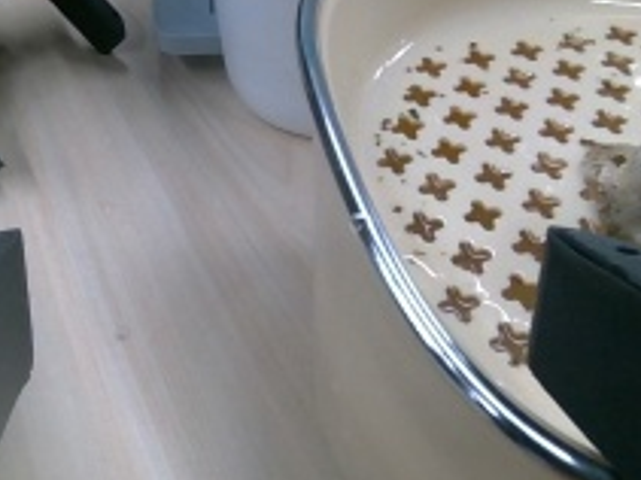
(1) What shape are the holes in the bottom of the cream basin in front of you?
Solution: The holes are shaped like small four-petalled flowers or crosses.
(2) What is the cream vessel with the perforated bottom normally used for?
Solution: Draining or straining liquid
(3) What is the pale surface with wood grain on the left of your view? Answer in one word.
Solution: Tabletop
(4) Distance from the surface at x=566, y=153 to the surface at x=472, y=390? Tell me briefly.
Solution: Approximately 8.0 cm.
